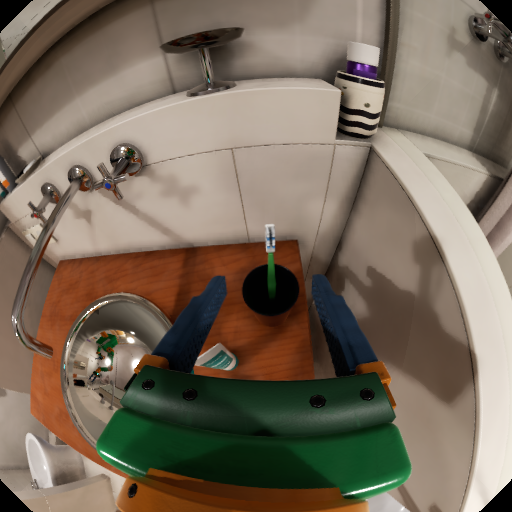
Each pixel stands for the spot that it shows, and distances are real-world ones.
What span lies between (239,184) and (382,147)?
236 mm

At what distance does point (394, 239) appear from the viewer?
9.01 inches

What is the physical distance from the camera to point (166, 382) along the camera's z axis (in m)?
0.052

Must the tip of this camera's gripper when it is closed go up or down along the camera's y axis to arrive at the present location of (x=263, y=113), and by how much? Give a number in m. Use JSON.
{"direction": "up", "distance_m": 0.205}

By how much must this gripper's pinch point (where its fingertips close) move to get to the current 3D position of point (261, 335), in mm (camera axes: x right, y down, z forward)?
(-1, 115, 173)

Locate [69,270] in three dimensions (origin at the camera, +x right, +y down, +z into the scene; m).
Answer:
(-0.596, 0.046, 0.461)

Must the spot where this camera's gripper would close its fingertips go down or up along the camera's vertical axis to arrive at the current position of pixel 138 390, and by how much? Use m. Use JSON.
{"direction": "down", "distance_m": 0.019}

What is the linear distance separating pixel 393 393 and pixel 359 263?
237 mm

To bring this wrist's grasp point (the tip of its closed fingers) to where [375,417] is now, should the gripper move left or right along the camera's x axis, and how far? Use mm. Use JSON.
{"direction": "right", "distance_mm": 21}

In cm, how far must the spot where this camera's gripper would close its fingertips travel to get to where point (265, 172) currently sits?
20.3

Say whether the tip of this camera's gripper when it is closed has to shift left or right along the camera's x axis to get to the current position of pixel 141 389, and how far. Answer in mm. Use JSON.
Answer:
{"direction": "left", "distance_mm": 47}

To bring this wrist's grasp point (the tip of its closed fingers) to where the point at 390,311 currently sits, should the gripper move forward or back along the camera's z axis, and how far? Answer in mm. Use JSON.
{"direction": "forward", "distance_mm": 75}

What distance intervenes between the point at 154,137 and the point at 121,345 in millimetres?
513

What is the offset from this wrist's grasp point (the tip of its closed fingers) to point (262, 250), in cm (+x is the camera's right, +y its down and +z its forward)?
(0.3, -3.5, 26.9)

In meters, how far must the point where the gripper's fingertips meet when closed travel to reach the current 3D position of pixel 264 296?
0.206

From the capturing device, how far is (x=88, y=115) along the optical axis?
0.233 meters

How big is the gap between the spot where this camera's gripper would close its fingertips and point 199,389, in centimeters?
12.0

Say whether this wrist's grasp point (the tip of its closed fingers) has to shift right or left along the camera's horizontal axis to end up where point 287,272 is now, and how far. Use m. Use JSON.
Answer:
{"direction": "right", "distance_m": 0.034}

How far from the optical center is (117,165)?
0.228 m

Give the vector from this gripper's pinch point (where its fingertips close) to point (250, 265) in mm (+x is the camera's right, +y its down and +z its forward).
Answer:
(-22, -4, 251)
